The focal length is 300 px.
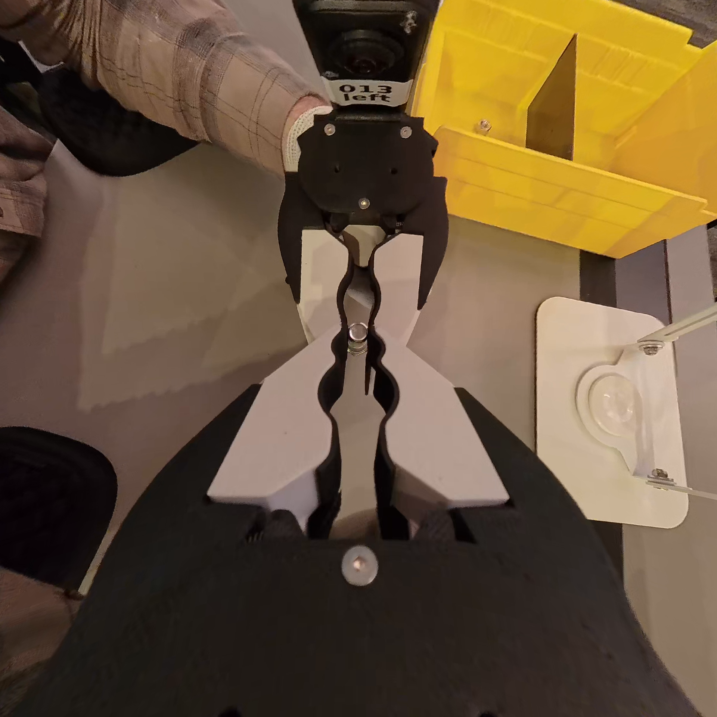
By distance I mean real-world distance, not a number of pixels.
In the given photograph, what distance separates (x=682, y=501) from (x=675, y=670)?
148 mm

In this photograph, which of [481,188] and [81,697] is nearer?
[81,697]

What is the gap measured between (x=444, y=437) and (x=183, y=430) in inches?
10.08

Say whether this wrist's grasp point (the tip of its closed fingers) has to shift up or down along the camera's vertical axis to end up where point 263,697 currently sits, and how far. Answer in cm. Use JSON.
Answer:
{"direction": "down", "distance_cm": 5.7}

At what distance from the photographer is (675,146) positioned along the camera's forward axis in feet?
1.08

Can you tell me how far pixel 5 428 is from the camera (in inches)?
9.29

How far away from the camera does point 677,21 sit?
90.69 inches

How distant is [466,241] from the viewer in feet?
1.12

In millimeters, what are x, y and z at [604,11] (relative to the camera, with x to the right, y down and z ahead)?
(246, -349, 302)

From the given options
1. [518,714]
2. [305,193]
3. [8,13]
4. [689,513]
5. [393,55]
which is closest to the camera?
[518,714]

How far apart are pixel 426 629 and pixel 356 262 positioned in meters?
0.19

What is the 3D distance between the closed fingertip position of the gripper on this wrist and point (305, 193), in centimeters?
8.3

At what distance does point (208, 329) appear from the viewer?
282 mm

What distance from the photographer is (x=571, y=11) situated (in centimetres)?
30.5

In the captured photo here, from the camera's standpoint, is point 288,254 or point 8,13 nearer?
point 288,254

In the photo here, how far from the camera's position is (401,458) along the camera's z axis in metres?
0.07

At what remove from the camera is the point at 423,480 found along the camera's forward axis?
6.7 cm

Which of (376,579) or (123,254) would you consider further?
(123,254)

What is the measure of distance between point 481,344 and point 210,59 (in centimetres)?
33.0

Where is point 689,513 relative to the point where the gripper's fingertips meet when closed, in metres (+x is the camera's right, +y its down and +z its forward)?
(0.340, 0.175, 0.157)

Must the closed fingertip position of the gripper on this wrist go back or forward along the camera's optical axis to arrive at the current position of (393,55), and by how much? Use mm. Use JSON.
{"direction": "back", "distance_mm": 49}

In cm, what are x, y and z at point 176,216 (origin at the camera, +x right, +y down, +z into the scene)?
(-18.2, -14.2, 30.1)

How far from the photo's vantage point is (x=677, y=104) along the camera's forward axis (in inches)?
13.23

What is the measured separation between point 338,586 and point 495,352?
311 millimetres

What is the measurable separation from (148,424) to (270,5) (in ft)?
1.69

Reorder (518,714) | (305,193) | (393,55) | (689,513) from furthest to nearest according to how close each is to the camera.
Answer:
(689,513), (305,193), (393,55), (518,714)

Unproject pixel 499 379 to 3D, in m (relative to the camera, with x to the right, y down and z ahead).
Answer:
(0.147, 0.022, 0.312)
